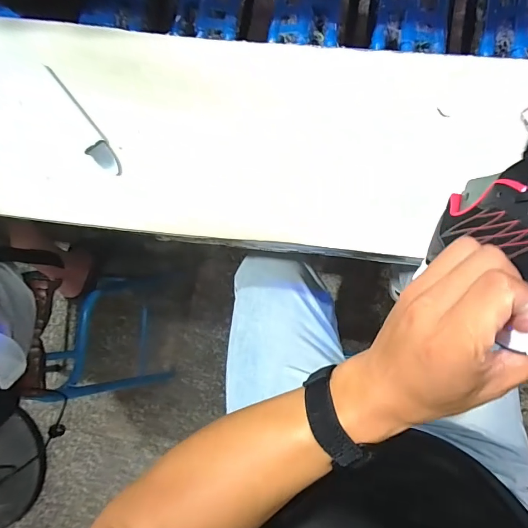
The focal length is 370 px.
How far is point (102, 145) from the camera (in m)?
0.432
